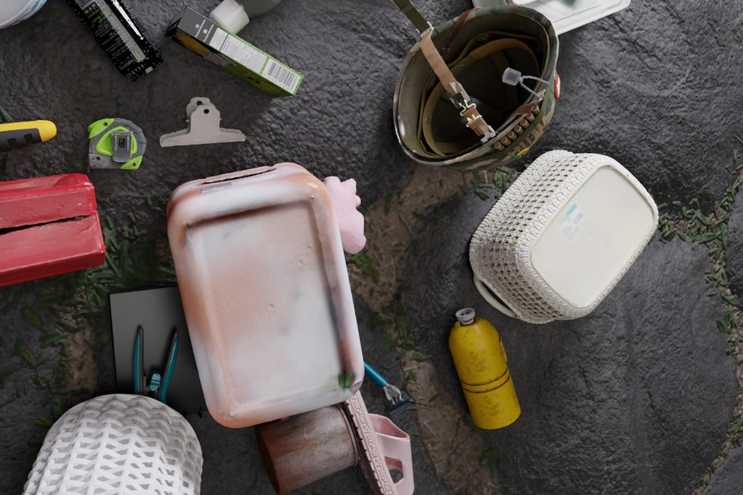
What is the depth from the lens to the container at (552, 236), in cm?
99.8
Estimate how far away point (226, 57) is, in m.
0.819
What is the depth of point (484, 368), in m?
0.979
